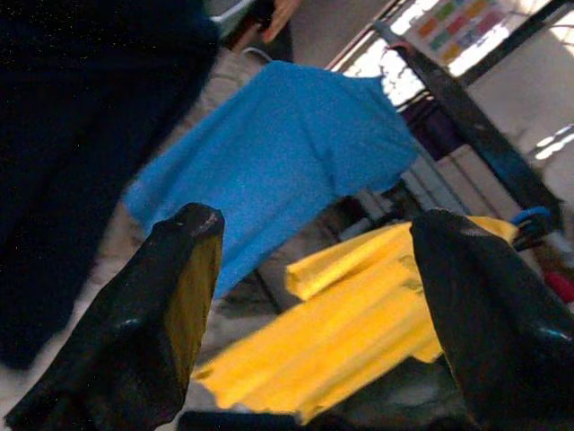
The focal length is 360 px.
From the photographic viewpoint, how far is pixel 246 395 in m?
0.805

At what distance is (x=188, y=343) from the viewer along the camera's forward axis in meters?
0.072

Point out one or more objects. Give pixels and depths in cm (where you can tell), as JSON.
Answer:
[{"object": "yellow shirt", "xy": [359, 305], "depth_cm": 67.7}, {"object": "blue shirt", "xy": [268, 152]}]

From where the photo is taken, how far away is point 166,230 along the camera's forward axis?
0.081 m

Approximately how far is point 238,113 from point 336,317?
17.91 inches

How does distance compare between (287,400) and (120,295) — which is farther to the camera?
(287,400)

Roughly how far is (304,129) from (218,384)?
58.5cm

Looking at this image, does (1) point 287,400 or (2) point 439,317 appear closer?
(2) point 439,317

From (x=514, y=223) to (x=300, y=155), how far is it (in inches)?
17.53

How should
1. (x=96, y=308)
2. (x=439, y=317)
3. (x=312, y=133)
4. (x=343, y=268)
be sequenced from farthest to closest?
(x=312, y=133), (x=343, y=268), (x=439, y=317), (x=96, y=308)

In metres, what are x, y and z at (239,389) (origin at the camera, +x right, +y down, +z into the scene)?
(-0.104, 0.389, 0.787)

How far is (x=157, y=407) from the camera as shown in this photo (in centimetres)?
6.6

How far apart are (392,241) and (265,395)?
0.498 meters

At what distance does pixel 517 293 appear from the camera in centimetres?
6.2

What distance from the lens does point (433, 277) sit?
0.089 m

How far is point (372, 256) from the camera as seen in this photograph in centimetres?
59.5

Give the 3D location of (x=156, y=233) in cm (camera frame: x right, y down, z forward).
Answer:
(-2.9, 0.5, 8.0)

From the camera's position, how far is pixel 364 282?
2.073 ft
